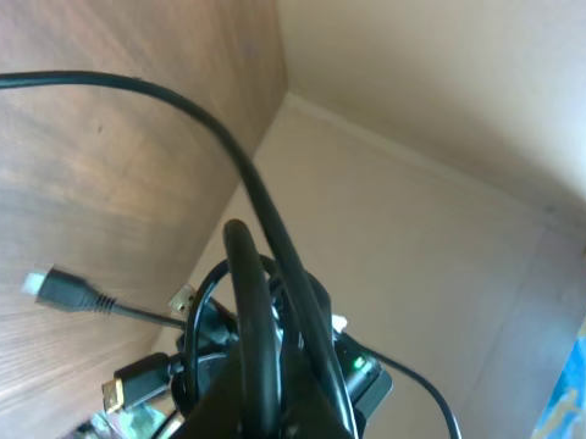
1. I want to know how far point (363, 146) is from the camera.
In this image, the depth of point (363, 146) is roughly 35.5 inches.
2. How do point (497, 281) and point (79, 194) compare, which is closer to the camera?
Measured from the camera, the closer of point (497, 281) and point (79, 194) is point (79, 194).
3. Guess how far point (95, 332) is from the lens.
The camera sees point (95, 332) at a depth of 22.2 inches.
4. Give me the range from the camera to point (161, 115).
The camera sees point (161, 115) at a depth of 17.8 inches.
5. Which of point (579, 157) and point (21, 294) is the camera farther from?
Out of point (579, 157) and point (21, 294), the one further from the camera is point (579, 157).
